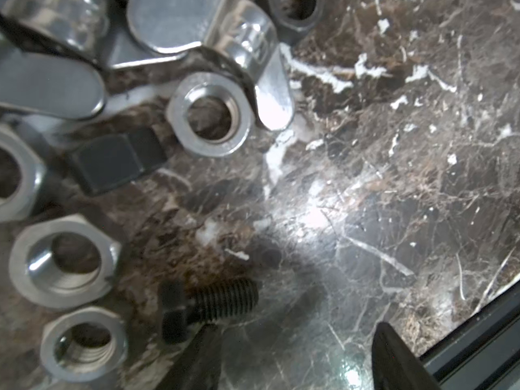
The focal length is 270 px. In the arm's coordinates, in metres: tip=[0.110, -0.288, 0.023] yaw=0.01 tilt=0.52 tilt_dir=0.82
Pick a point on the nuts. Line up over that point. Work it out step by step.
Nuts: at (61, 256)
Where the gripper would land: (275, 314)
Offset right in the image ~ -0.068 m
Offset up in the image ~ 0.033 m
Image right, in the arm's axes = (cos(yaw), sin(yaw)) = (cos(0.01), sin(0.01)) = (1.000, 0.010)
Image up, in the arm's axes = (-sin(yaw), cos(yaw)) = (-0.010, 1.000)
Move = offset right * image right + offset up * image up = -0.068 * (1.000, 0.010) + 0.033 * (-0.010, 1.000) = (-0.068, 0.032) m
Goal = tip + move = (0.110, -0.288) + (-0.068, 0.032) = (0.042, -0.256) m
Length of the move = sqrt((-0.068)**2 + 0.032**2) = 0.075 m
Already lined up (within 0.02 m)? 0.075 >= 0.02, so no
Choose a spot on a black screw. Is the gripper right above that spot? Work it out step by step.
Black screw: at (218, 304)
Where the gripper would land: (275, 314)
Offset right in the image ~ -0.023 m
Offset up in the image ~ 0.013 m
Image right, in the arm's axes = (cos(yaw), sin(yaw)) = (cos(0.01), sin(0.01)) = (1.000, 0.010)
Image up, in the arm's axes = (-sin(yaw), cos(yaw)) = (-0.010, 1.000)
Move = offset right * image right + offset up * image up = -0.023 * (1.000, 0.010) + 0.013 * (-0.010, 1.000) = (-0.023, 0.013) m
Goal = tip + move = (0.110, -0.288) + (-0.023, 0.013) = (0.087, -0.275) m
Length of the move = sqrt((-0.023)**2 + 0.013**2) = 0.026 m
Lined up (within 0.02 m)? 0.026 >= 0.02, so no
